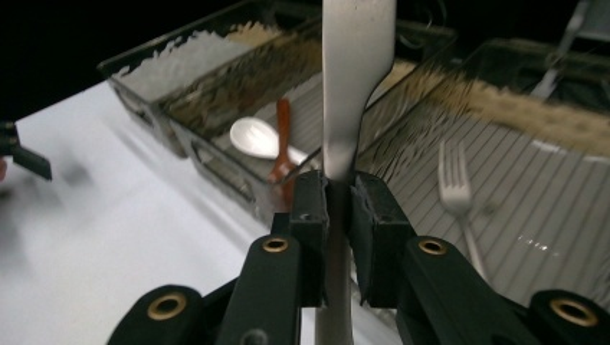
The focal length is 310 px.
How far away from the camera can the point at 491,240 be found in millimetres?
234

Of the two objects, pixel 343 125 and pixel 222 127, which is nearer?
pixel 343 125

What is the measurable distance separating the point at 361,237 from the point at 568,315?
0.144 feet

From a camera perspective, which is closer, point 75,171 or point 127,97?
point 127,97

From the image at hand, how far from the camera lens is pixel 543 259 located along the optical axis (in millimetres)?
219

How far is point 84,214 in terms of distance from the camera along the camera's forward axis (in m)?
0.315

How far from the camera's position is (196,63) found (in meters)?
0.470

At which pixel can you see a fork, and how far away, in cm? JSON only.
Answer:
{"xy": [455, 194], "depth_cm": 26.3}

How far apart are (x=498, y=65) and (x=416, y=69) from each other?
0.094 m

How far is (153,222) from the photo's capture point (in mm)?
294

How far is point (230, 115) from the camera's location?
34.7 centimetres

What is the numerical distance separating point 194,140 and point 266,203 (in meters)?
0.089

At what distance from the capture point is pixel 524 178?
0.880ft

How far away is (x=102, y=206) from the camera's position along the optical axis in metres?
0.320

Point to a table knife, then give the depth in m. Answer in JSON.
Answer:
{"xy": [350, 86], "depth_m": 0.093}

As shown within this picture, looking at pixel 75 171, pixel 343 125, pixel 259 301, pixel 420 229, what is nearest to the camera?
pixel 259 301

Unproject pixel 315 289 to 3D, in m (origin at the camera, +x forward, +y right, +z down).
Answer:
(0.076, 0.003, 0.028)

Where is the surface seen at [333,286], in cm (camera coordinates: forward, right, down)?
(10.0, 0.9, 3.6)

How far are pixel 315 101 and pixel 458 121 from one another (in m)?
0.165
